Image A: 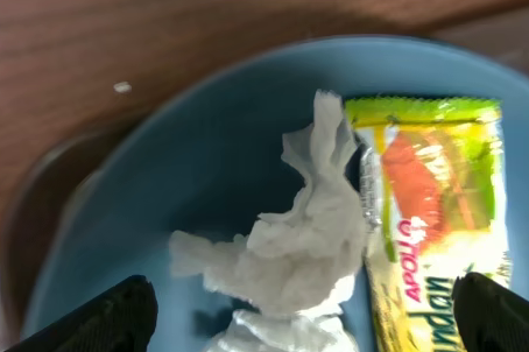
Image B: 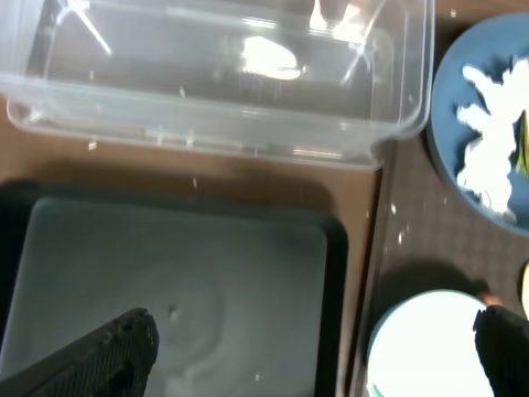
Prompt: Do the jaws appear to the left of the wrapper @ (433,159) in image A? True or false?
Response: true

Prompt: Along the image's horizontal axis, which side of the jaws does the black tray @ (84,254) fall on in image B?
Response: left

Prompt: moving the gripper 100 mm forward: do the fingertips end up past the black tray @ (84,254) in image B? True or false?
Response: false

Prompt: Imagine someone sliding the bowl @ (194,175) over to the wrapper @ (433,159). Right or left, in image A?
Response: right

